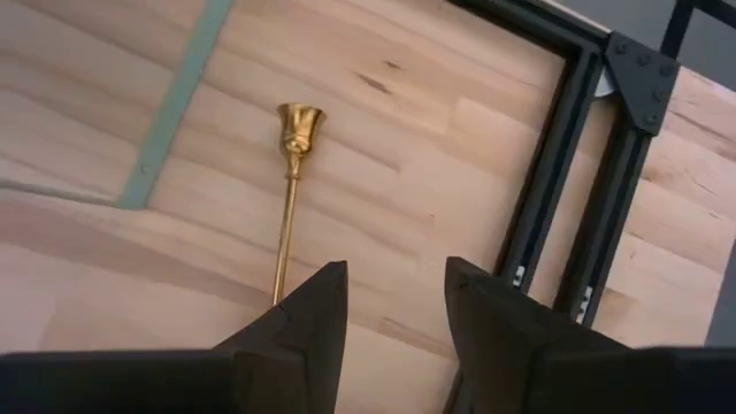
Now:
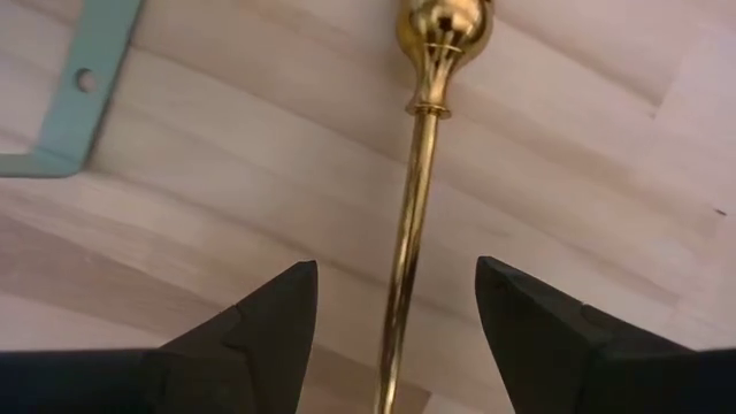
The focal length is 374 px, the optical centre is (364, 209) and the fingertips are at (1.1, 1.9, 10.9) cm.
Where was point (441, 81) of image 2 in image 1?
[297, 167]
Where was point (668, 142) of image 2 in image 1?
[406, 187]
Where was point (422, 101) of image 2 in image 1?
[290, 174]
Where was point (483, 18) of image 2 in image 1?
[310, 145]
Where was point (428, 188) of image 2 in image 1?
[293, 212]
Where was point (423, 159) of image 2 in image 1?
[290, 198]
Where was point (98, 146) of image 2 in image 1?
[150, 197]
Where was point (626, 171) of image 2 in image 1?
[388, 199]
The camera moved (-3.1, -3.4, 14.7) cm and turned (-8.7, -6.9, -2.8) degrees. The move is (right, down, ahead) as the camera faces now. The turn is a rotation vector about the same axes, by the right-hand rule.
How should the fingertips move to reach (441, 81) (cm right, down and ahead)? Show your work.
Same point in image 1: (297, 167)
Lens distortion: small
With the camera's turn undone = (297, 167) rotated by (8.7, 6.9, 2.8) degrees = (345, 107)
Shift in x = 345 - 441 = -96 px
Pixels from centre = 345 - 364 = -19 px
Depth = (focal length × move right - pixels from centre × move ahead) / shift = (374 × (-3.1) - (-19) × 14.7) / (-96) = (-1159.4 - (-279.3)) / (-96) = -880.1 / (-96) = 9.2 cm
Right of the camera = (x - centre x) × depth / focal length = (441 - 364) × 9.2 / 374 = 1.9 cm
Down from the camera = (y - centre y) × depth / focal length = (81 - 209) × 9.2 / 374 = -3.1 cm
From the fingertips = (right, down, depth) - fingertips = (1.9, -3.1, 9.2) - (1.1, 1.9, 10.9) = (0.8, -5.0, -1.7) cm
Would the fingertips close on that exact spot? no
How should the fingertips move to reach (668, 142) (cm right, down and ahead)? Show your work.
Same point in image 1: (406, 187)
Lens distortion: small
With the camera's turn undone = (406, 187) rotated by (8.7, 6.9, 2.8) degrees = (456, 131)
Shift in x = 456 - 668 = -212 px
Pixels from centre = 456 - 364 = 92 px
Depth = (focal length × move right - pixels from centre × move ahead) / shift = (374 × (-3.1) - 92 × 14.7) / (-212) = (-1159.4 - 1352.4) / (-212) = -2511.8 / (-212) = 11.8 cm
Right of the camera = (x - centre x) × depth / focal length = (668 - 364) × 11.8 / 374 = 9.6 cm
Down from the camera = (y - centre y) × depth / focal length = (142 - 209) × 11.8 / 374 = -2.1 cm
From the fingertips = (right, down, depth) - fingertips = (9.6, -2.1, 11.8) - (1.1, 1.9, 10.9) = (8.5, -4.0, 0.9) cm
Would the fingertips close on that exact spot? no
